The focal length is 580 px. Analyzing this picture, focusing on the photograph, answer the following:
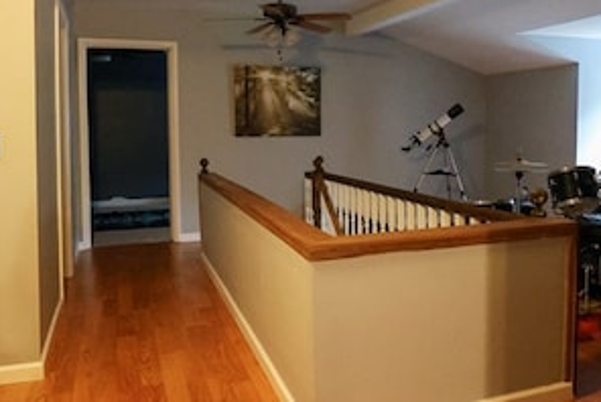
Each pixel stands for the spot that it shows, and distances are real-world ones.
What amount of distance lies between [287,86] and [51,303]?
10.6ft

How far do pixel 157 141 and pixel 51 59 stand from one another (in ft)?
17.0

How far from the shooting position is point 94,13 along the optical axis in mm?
5177

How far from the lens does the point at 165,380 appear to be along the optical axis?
2634mm

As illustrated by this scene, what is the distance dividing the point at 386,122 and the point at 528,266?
13.8 feet

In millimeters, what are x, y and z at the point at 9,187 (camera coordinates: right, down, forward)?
(-1212, -68, 2518)

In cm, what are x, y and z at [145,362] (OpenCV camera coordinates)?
(-71, 74, 283)

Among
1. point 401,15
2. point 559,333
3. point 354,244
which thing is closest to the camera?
point 354,244

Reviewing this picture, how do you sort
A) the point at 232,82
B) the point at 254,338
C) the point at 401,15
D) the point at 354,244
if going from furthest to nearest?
the point at 232,82 > the point at 401,15 > the point at 254,338 > the point at 354,244

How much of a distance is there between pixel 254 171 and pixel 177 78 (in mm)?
1174

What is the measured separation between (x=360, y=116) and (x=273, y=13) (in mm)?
2041

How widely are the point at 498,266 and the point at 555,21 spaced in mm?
3277

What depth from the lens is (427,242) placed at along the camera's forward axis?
2006 mm

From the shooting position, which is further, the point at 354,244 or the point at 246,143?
the point at 246,143

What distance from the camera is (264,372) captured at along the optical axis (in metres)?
2.65

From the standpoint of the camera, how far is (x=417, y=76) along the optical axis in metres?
6.29

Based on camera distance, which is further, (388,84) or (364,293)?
(388,84)

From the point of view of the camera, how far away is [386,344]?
79.9 inches

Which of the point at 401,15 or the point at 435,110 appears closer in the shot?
the point at 401,15

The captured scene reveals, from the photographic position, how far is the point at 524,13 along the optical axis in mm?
4623

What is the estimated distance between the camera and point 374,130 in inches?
244

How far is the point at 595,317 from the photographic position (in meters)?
3.50

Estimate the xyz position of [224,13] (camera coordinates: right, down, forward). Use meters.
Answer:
(-0.70, -1.78, 5.37)
